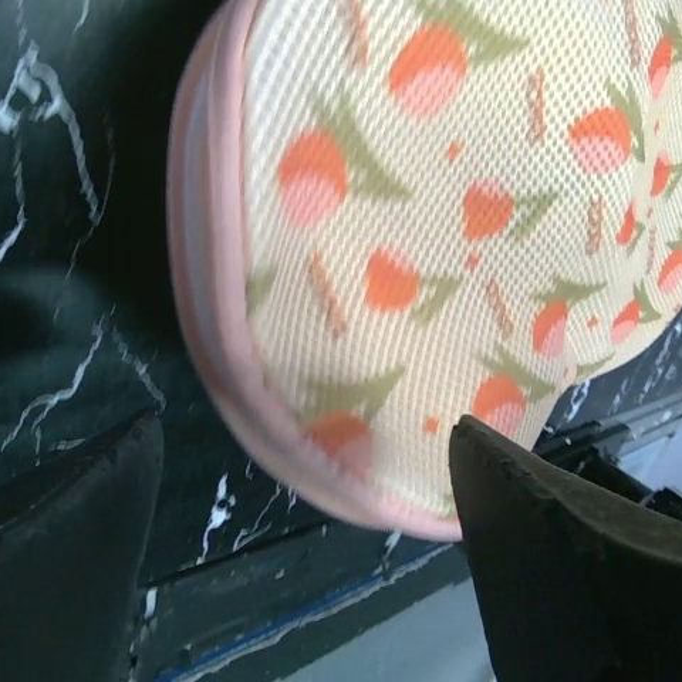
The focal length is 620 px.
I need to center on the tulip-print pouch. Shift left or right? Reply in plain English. From the hand's current position, the tulip-print pouch is to the right.
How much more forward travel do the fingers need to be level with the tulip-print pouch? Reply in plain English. Along the tool axis, the tulip-print pouch sits beyond the tool tip by 7 cm.
